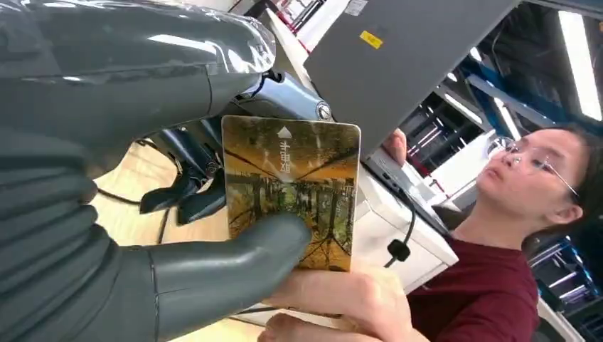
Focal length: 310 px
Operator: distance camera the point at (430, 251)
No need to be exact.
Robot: About 16 inches.
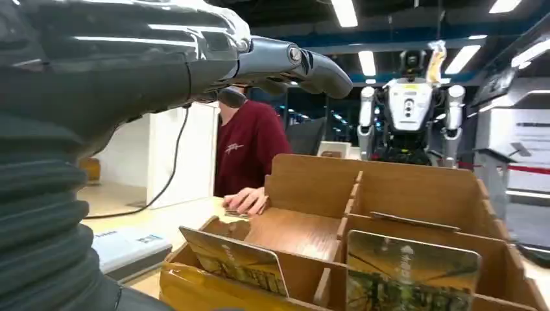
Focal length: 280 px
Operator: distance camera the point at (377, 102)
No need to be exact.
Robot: About 80 inches.
